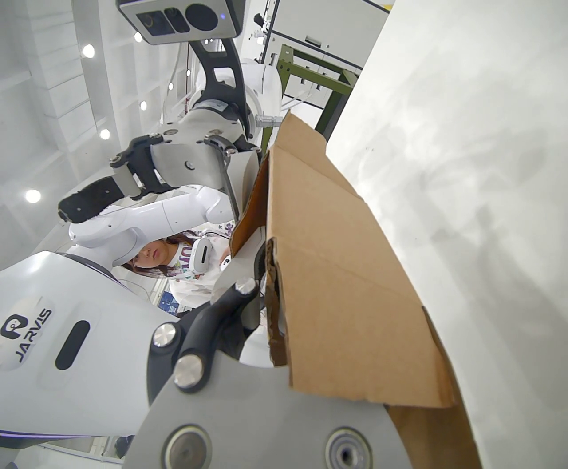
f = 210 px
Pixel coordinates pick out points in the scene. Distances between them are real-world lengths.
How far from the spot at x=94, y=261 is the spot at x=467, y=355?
~22.9in
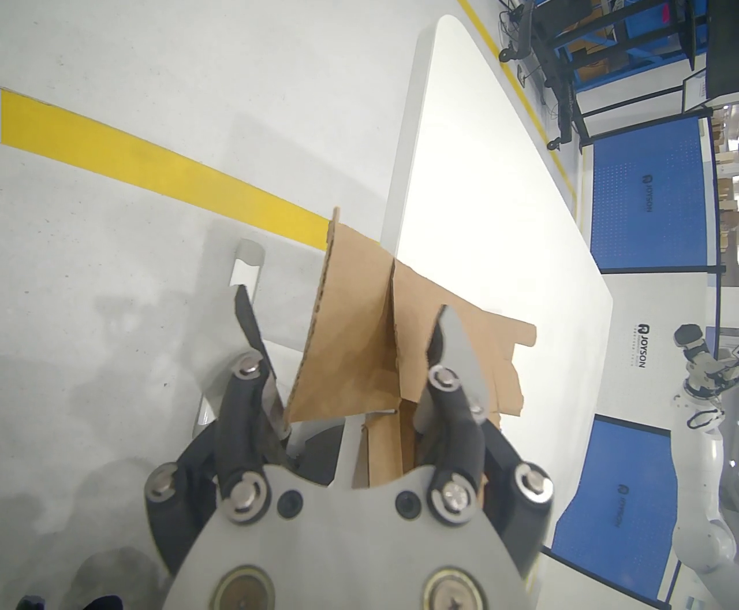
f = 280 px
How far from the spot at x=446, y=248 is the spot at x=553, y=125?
~122.7in
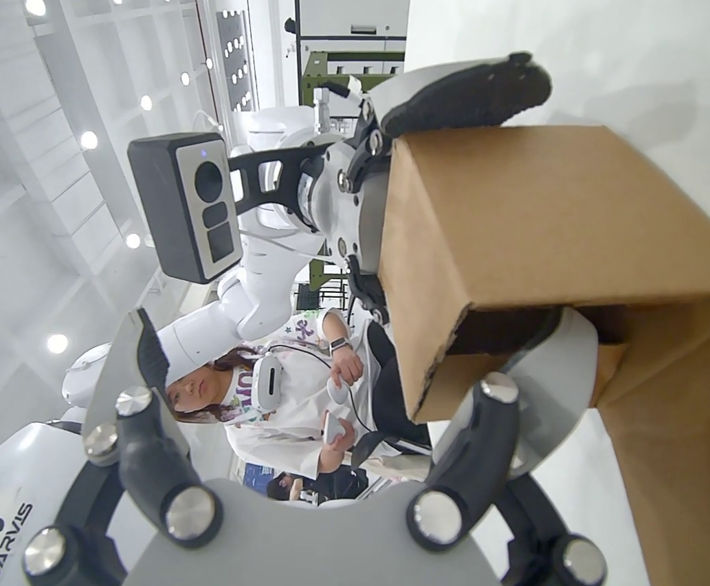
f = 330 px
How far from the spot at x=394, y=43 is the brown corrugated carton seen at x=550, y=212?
~58.5in
